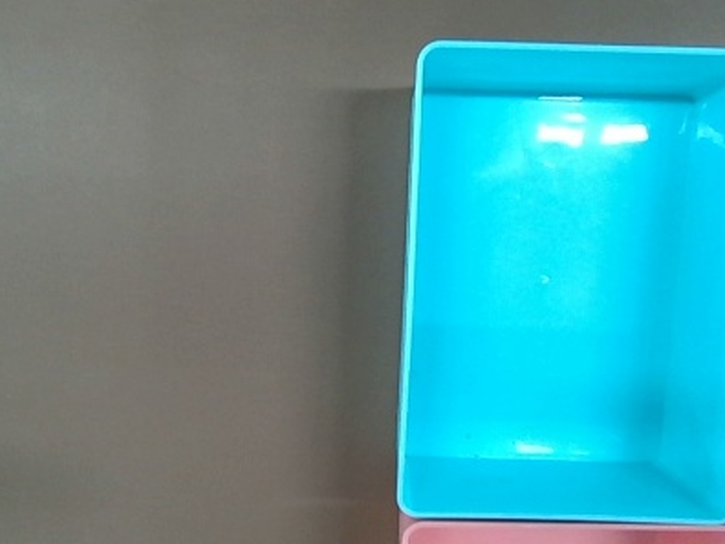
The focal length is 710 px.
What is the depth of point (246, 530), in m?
0.61
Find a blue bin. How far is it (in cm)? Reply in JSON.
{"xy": [594, 191], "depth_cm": 56.2}
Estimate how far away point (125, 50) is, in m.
0.55
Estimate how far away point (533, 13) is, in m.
0.55
